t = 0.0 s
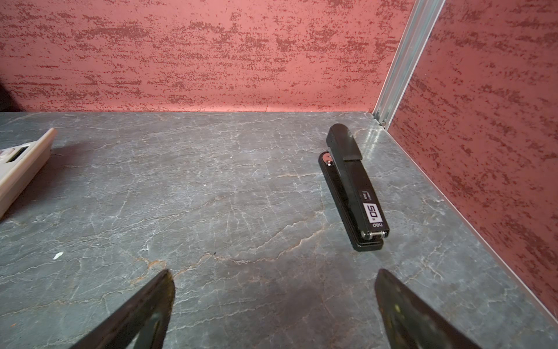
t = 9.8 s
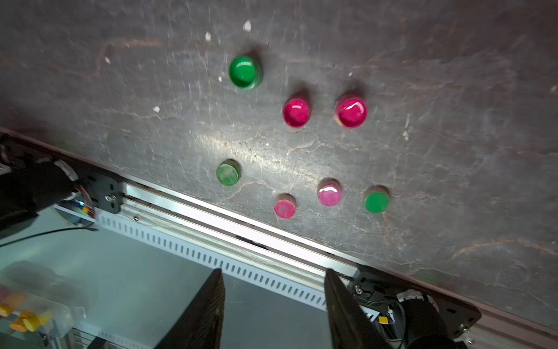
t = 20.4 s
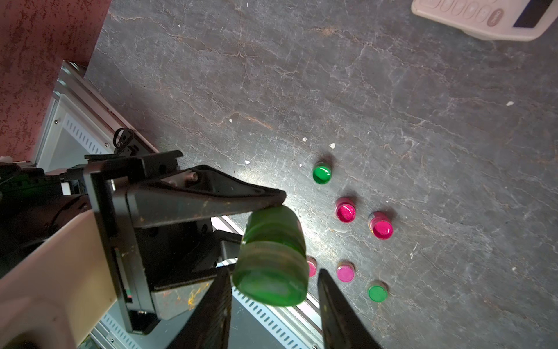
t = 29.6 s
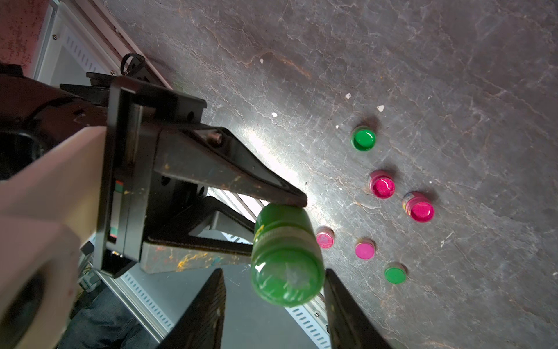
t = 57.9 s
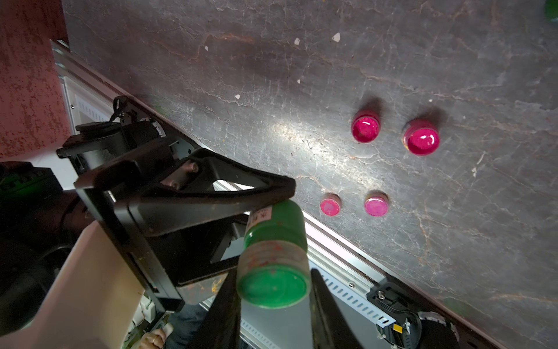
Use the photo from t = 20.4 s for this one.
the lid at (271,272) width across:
1.3 inches.
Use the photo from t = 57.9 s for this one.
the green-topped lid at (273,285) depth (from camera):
3.2 inches.
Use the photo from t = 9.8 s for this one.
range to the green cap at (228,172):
11.0 inches.
